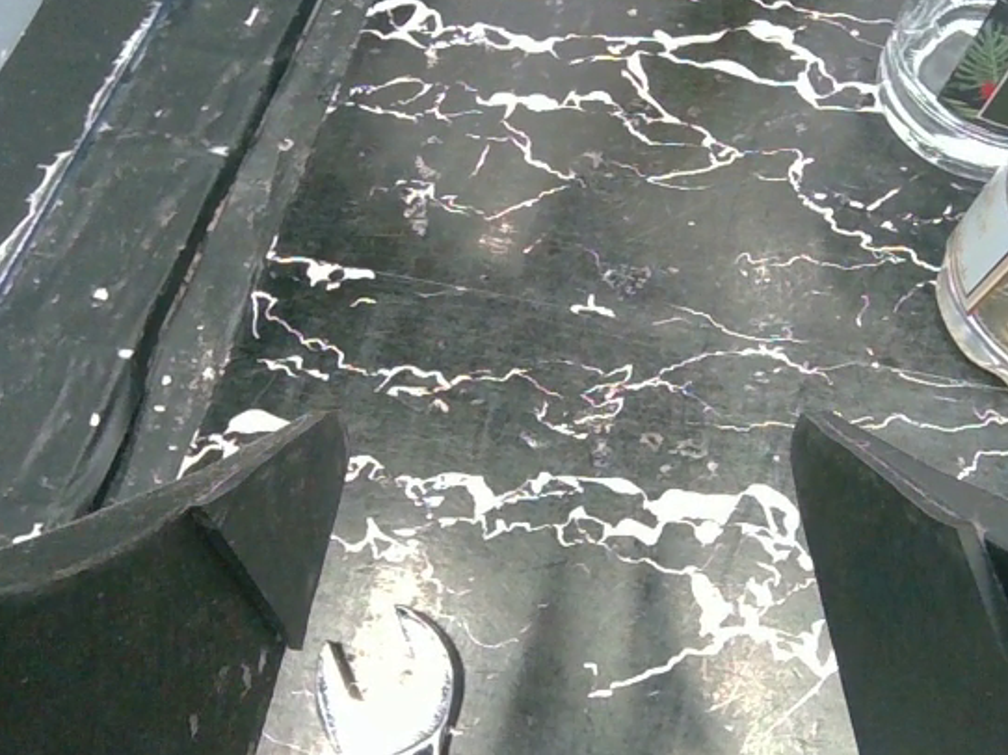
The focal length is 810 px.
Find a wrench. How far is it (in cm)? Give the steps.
Pixel: (387, 713)
Edges: (317, 683), (458, 683)
Apparent size = 458 - 317 = 141 px
True size ≈ 4.5 cm
Distance = focal length · true size / apparent size = 810 · 4.5 / 141 = 25.9 cm
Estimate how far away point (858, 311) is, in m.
0.31
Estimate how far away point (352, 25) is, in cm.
37.2
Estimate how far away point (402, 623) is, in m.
0.26
